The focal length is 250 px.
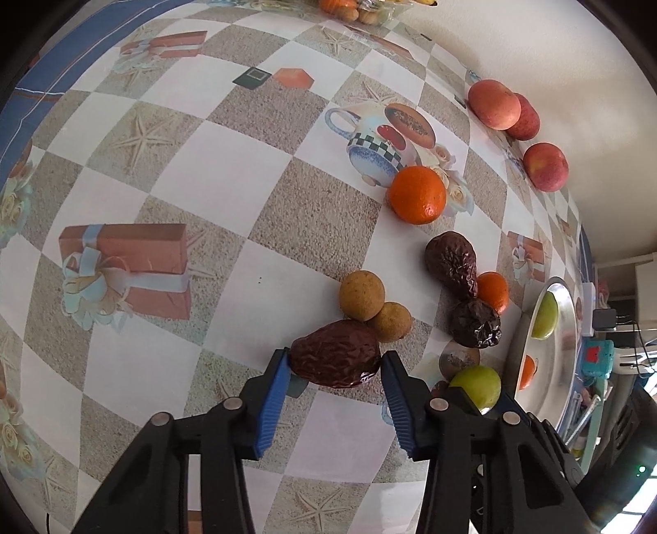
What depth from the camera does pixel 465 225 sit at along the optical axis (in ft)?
0.610

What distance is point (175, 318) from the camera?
0.108 meters

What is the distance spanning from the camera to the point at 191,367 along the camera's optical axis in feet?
0.358

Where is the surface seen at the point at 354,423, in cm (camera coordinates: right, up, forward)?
(1.3, -8.2, 13.7)

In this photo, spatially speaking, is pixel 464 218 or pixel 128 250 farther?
pixel 464 218

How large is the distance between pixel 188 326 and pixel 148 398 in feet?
0.158

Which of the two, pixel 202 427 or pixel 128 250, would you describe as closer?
pixel 202 427

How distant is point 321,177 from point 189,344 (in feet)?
0.395

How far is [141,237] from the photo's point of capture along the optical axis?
0.338 ft

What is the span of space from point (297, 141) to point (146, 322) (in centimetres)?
13.7

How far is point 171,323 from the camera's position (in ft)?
0.352

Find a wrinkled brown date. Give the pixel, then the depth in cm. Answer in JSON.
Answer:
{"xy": [335, 357], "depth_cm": 11.2}

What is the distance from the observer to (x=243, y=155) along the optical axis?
126mm

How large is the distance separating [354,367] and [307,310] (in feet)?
0.130

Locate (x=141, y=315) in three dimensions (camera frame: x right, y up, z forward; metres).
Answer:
(-0.098, -0.013, 0.101)

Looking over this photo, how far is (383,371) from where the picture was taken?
114mm

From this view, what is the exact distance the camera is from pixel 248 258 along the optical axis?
12.5cm

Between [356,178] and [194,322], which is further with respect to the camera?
[356,178]
